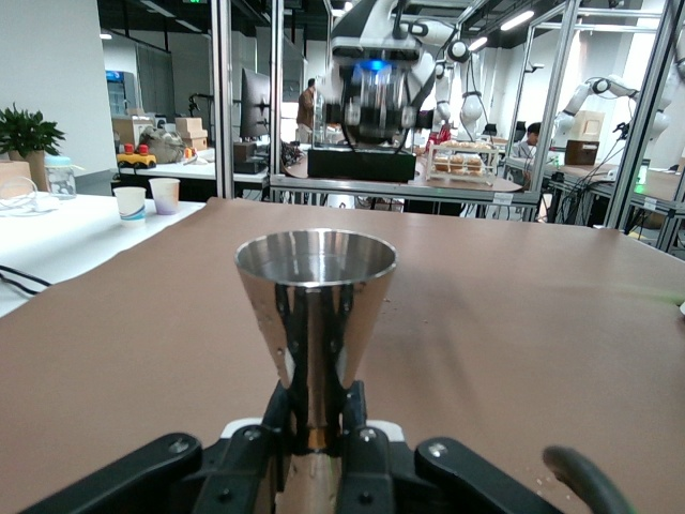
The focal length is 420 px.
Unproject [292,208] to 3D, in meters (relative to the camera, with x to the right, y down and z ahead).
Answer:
(-0.155, -0.155, 1.216)

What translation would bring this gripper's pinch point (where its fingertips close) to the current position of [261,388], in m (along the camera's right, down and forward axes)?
(-0.074, 0.065, 0.252)

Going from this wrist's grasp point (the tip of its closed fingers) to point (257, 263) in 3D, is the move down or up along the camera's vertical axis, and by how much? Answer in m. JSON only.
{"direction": "up", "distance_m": 0.061}

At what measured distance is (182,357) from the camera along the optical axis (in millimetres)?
460

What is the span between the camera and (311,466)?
13.2 centimetres

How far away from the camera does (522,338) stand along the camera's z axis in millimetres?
549

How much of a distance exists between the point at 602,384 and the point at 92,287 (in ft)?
2.265

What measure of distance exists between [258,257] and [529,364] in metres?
0.453

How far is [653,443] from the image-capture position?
1.232ft

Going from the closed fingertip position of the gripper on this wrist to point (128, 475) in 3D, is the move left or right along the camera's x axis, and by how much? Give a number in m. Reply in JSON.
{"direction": "left", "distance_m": 0.042}

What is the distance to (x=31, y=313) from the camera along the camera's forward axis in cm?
53.1

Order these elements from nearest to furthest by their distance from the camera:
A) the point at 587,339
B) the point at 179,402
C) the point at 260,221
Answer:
the point at 179,402, the point at 587,339, the point at 260,221

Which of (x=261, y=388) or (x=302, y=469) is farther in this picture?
(x=261, y=388)

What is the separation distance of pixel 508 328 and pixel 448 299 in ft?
0.356

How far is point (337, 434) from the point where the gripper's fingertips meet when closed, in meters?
0.033

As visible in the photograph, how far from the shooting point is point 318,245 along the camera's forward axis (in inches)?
5.52

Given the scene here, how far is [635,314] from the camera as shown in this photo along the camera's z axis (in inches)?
25.51

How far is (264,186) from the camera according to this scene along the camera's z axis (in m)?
1.841

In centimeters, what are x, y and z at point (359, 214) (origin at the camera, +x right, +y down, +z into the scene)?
(3.8, -13.4, 119.3)

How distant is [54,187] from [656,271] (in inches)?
61.35

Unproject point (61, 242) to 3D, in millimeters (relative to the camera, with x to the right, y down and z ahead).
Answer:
(-568, -38, 822)

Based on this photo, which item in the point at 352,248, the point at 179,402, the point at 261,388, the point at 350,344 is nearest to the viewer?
the point at 350,344

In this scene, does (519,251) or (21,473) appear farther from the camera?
(519,251)

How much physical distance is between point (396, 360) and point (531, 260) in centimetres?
53.1

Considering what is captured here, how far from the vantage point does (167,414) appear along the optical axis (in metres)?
0.372

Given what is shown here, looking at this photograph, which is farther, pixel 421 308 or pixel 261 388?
pixel 421 308

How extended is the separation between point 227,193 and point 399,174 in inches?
33.97
